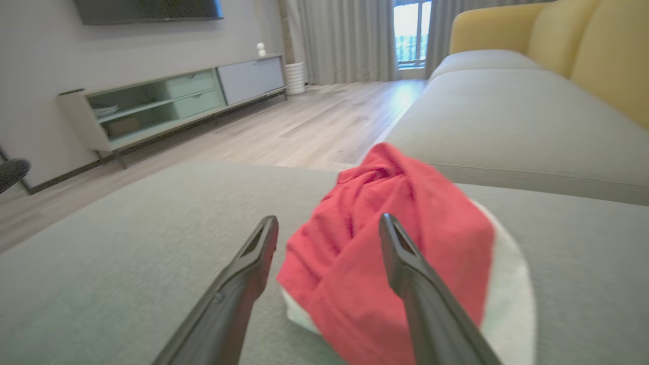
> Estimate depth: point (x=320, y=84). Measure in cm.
Approx. 373.7 centimeters
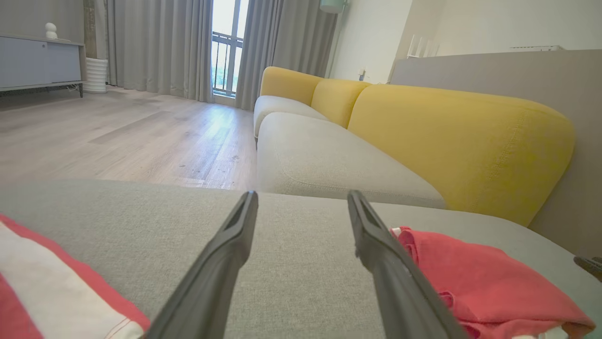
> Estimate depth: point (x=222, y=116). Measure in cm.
Approx. 268.0 centimeters
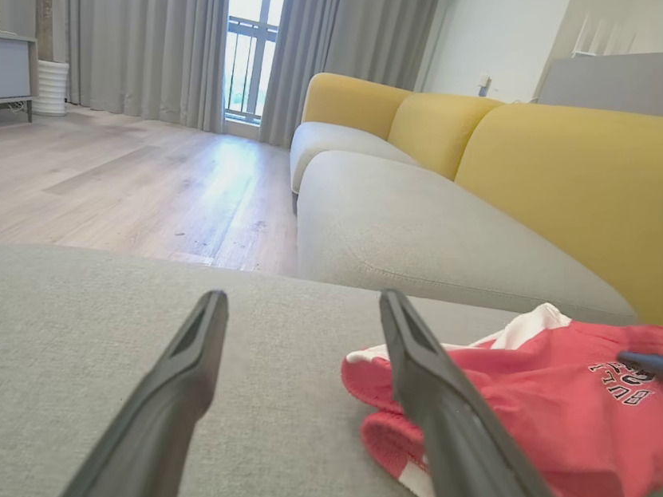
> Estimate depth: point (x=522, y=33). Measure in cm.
Approx. 196.5 centimeters
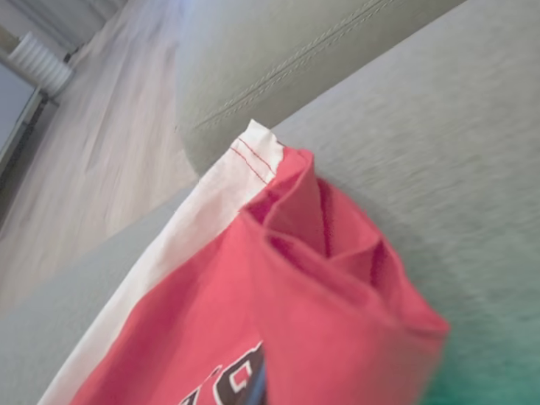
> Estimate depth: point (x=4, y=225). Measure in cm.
Approx. 203.6 centimeters
